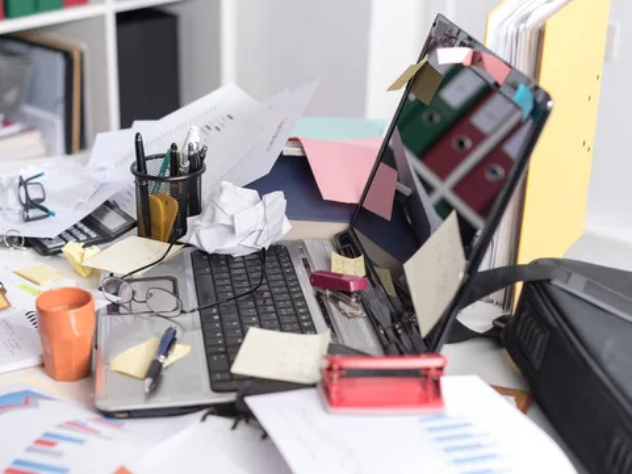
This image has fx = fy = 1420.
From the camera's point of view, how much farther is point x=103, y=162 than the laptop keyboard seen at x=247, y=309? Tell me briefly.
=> Around 0.35 m, I think.
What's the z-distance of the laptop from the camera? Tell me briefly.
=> Around 1.31 m.
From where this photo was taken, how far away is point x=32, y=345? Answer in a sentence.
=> I'd say 1.32 m.
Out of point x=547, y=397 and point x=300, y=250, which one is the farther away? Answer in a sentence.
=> That's point x=300, y=250.
